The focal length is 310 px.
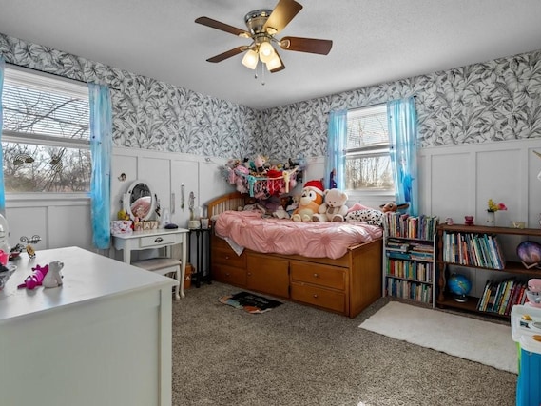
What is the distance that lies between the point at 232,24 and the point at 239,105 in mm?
2293

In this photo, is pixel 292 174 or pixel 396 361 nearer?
pixel 396 361

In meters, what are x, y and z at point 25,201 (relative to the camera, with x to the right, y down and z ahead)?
(-2.18, -0.02, 2.76)

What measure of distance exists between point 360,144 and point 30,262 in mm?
3663

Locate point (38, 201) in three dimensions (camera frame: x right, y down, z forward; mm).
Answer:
(-2119, -18, 2838)

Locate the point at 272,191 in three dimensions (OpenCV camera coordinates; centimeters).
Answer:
(3, -16, 437)

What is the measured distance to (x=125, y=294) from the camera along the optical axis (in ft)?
3.50

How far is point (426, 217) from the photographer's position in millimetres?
3370

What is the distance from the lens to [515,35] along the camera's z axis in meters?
2.65

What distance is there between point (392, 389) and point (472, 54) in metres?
3.05

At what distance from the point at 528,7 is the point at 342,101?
2143mm

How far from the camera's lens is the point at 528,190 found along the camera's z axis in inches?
119

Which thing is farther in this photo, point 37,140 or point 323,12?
point 37,140

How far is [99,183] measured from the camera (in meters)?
3.13

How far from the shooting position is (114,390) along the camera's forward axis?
3.49 ft

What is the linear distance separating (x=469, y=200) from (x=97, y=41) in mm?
3941

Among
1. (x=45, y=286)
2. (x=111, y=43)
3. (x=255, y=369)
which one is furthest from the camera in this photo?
(x=111, y=43)

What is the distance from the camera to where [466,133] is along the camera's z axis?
3.31 m

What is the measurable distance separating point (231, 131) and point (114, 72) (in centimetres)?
175

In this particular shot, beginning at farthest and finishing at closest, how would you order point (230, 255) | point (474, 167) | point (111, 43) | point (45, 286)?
point (230, 255) > point (474, 167) > point (111, 43) > point (45, 286)

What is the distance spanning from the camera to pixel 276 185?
14.3ft

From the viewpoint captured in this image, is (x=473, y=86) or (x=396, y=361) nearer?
(x=396, y=361)

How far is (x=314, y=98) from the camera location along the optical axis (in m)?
4.44
